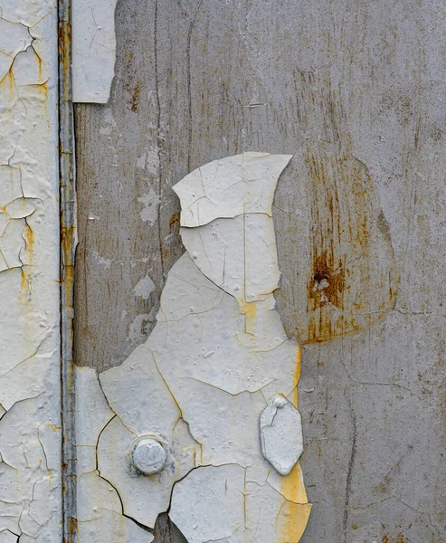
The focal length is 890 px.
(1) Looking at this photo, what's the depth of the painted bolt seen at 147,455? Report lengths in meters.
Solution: Somewhere near 0.534 m.
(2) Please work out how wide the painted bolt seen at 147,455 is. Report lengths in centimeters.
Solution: About 2.1 cm across.
